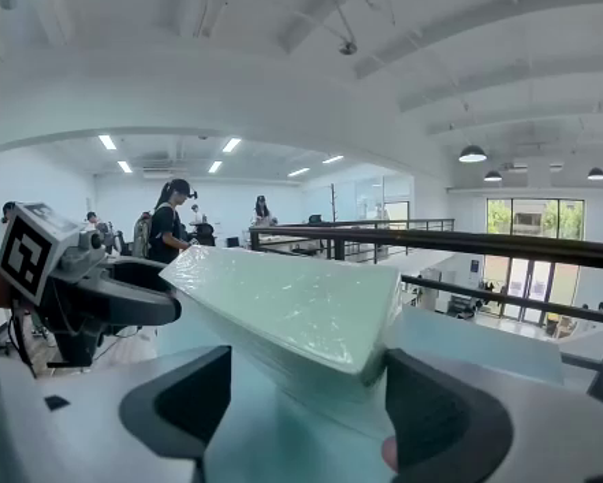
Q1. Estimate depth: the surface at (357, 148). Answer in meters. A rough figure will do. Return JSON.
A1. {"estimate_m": 3.41}

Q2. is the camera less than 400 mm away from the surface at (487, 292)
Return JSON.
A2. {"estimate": false}

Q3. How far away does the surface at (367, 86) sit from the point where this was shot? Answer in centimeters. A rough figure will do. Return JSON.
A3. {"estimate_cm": 342}

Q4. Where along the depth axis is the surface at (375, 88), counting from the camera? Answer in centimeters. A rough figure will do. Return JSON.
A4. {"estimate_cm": 344}

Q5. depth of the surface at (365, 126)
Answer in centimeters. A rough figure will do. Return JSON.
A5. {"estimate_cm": 350}

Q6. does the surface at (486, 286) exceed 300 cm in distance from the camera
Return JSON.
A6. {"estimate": true}

